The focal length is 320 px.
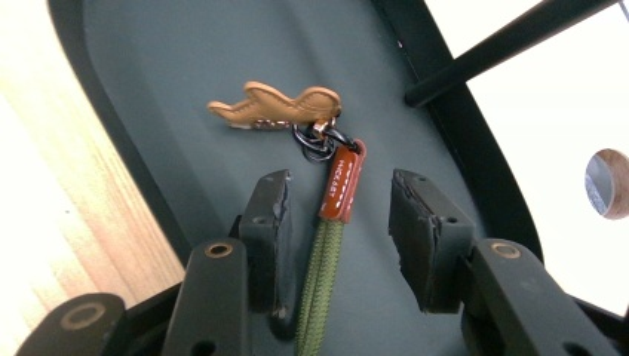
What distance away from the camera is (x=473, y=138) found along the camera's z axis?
17.3 cm

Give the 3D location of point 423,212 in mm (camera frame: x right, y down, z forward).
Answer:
(27, 9, 79)

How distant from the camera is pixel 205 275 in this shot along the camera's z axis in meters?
0.06

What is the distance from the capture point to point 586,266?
8.29 inches

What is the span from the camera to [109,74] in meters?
0.15

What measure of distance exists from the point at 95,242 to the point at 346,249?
11.9 centimetres

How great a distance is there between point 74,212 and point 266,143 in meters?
0.09

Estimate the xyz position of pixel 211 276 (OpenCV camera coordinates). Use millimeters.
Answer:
(-19, 19, 60)

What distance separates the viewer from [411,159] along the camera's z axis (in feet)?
0.60

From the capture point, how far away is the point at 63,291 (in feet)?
0.46

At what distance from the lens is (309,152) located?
169 mm

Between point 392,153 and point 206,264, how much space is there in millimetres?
138

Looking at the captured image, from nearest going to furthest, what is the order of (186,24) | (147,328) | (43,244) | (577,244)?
(147,328), (43,244), (186,24), (577,244)

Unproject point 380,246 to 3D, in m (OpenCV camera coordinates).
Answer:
(0.036, 0.038, 0.175)

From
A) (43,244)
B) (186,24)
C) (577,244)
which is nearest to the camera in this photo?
(43,244)

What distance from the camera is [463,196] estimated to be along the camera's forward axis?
0.620 feet

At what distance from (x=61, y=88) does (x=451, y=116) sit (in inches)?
7.66

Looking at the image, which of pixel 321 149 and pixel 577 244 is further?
pixel 577 244

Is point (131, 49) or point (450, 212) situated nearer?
point (450, 212)

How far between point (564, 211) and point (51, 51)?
0.991 feet

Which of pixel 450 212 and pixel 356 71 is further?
pixel 356 71

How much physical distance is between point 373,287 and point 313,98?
0.10 metres

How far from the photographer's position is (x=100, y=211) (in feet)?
0.48
